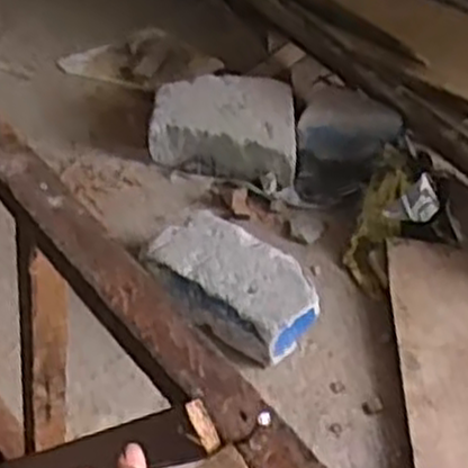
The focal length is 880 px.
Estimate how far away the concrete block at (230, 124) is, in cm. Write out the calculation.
Endpoints: (147, 132), (296, 132)
True size ~ 21.1 cm
Apparent size = 296 - 147 = 149 px
Depth = focal length * true size / apparent size = 880 * 21.1 / 149 = 124.6 cm
